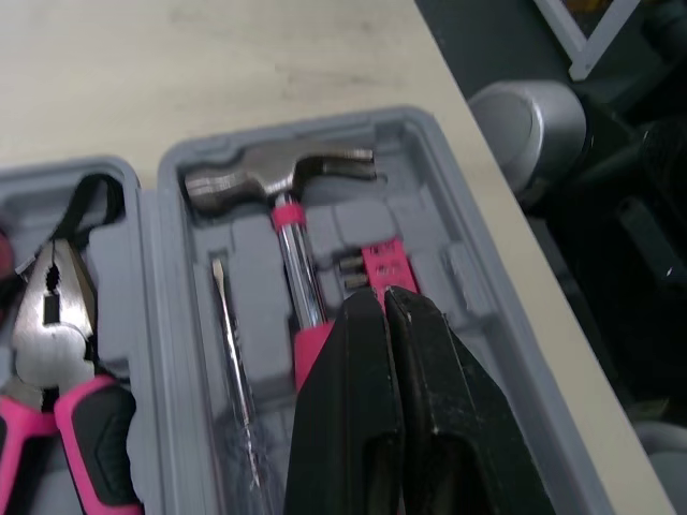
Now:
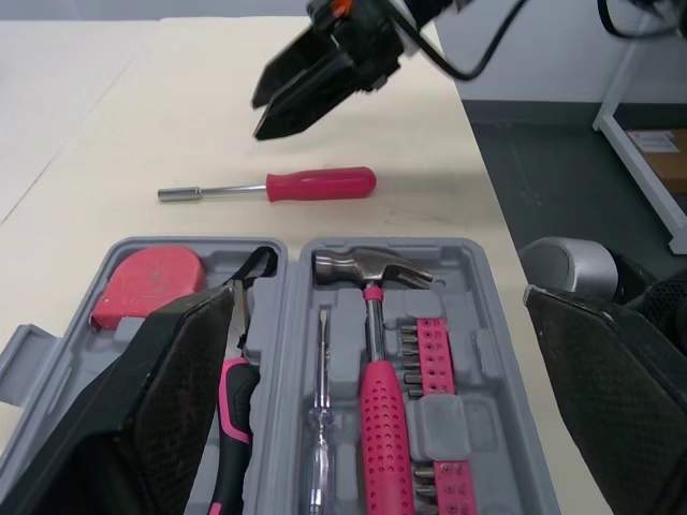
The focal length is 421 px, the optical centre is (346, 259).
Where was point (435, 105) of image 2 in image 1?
out of view
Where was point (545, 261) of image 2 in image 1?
[494, 117]
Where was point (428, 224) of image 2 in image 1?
[347, 90]
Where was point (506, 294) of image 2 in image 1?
[471, 179]
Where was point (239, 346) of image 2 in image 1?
[88, 356]
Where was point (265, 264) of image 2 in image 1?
[105, 200]
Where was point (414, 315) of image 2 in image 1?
[356, 243]
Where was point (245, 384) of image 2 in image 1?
[112, 422]
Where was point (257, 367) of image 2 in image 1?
[126, 383]
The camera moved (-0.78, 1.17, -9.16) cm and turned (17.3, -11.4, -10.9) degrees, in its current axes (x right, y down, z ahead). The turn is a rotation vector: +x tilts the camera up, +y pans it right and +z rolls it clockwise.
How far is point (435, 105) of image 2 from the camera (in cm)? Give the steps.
Match in image 1: out of view, so can't triangulate
Depth ≈ 42.4 cm
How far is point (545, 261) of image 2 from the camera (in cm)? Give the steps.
Match in image 1: (494, 117)
Lens distortion: small
With the camera's turn undone = (494, 117) rotated by (-17.3, 11.4, 10.9) degrees = (601, 281)
Shift in x = 601 − 545 = 56 px
Pixels from centre = 601 − 346 = 255 px
Depth = (focal length × move right − pixels from centre × move ahead) ÷ shift = (421 × (-0.78) − 255 × (-9.16)) ÷ 56 = (-328.38 − (-2335.8)) ÷ 56 = 2007.42 ÷ 56 = 35.8 cm
